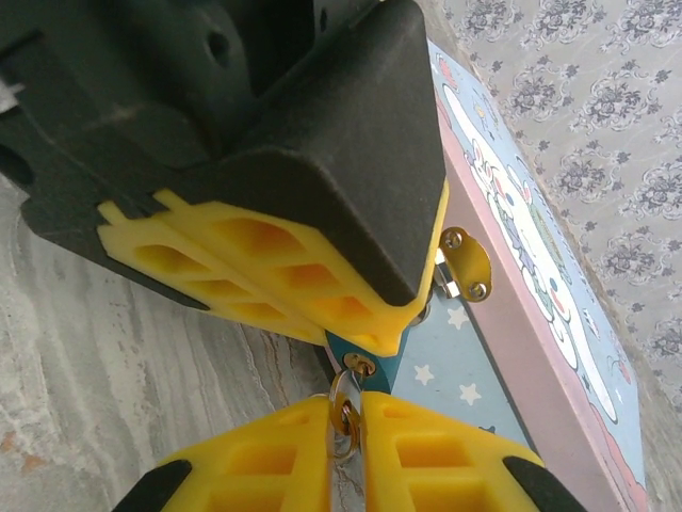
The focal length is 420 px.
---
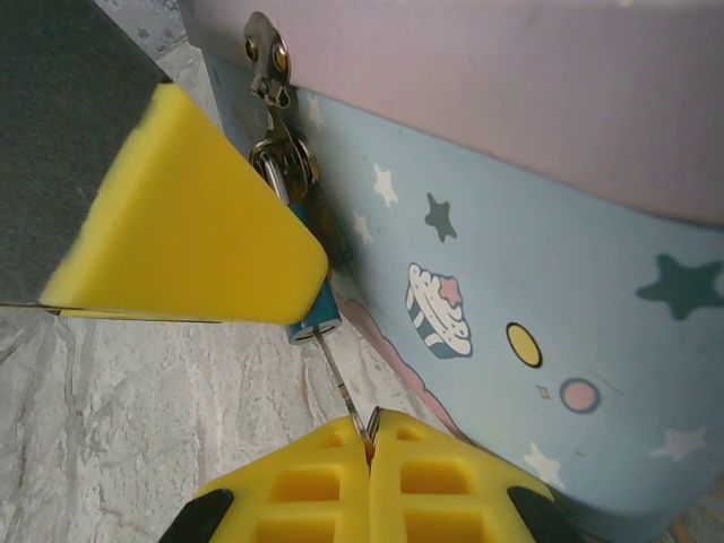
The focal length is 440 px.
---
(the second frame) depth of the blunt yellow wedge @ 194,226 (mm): 65
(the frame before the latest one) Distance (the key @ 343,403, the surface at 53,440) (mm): 78
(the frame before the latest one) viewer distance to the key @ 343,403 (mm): 94
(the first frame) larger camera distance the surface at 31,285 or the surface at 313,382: surface at 313,382
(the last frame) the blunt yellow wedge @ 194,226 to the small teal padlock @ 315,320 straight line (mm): 29
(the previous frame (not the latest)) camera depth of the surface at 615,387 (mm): 161
